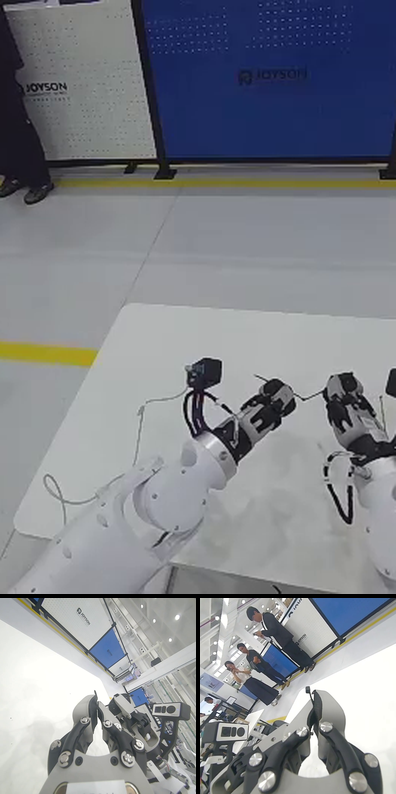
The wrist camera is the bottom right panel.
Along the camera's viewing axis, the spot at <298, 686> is 2.8m out.
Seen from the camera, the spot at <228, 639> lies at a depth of 5.2m.
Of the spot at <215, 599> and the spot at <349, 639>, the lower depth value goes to the spot at <349, 639>.
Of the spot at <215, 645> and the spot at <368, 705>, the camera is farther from the spot at <215, 645>.
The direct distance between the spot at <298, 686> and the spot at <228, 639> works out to 4.1m.
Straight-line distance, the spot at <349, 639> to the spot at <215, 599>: 4.7m.
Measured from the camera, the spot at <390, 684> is 0.3m away.
